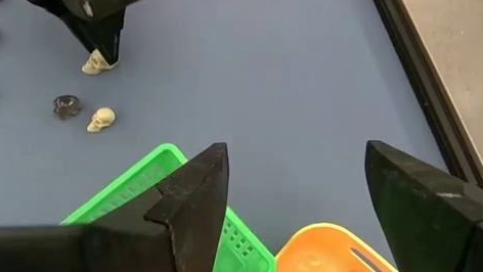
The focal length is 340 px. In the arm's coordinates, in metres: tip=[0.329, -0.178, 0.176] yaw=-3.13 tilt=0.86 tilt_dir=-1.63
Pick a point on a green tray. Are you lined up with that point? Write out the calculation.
Green tray: at (244, 265)
Spot straight below the gripper: (261, 233)
Gap right in the image ~ -0.012 m
Gap up in the image ~ -0.023 m
Image right, in the arm's axes = (cos(yaw), sin(yaw)) = (cos(-3.13), sin(-3.13)) = (-1.000, -0.012)
Image up, in the arm's axes = (-sin(yaw), cos(yaw)) = (0.012, -1.000)
Move = gap right * image right + gap up * image up = -0.012 * (-1.000, -0.012) + (-0.023) * (0.012, -1.000) = (0.012, 0.023) m
Goal = tip + move = (0.329, -0.178) + (0.012, 0.023) = (0.341, -0.155) m
Length of the move = sqrt(0.012**2 + 0.023**2) = 0.026 m
Lined up (within 0.02 m)? 0.026 >= 0.02, so no
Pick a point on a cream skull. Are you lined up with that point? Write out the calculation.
Cream skull: at (103, 118)
Spot straight below the gripper: (261, 233)
Gap right in the image ~ -0.134 m
Gap up in the image ~ 0.089 m
Image right, in the arm's axes = (cos(yaw), sin(yaw)) = (cos(-3.13), sin(-3.13)) = (-1.000, -0.012)
Image up, in the arm's axes = (-sin(yaw), cos(yaw)) = (0.012, -1.000)
Move = gap right * image right + gap up * image up = -0.134 * (-1.000, -0.012) + 0.089 * (0.012, -1.000) = (0.135, -0.087) m
Goal = tip + move = (0.329, -0.178) + (0.135, -0.087) = (0.464, -0.265) m
Length of the move = sqrt(0.135**2 + (-0.087)**2) = 0.161 m
Lined up (within 0.02 m)? 0.161 >= 0.02, so no
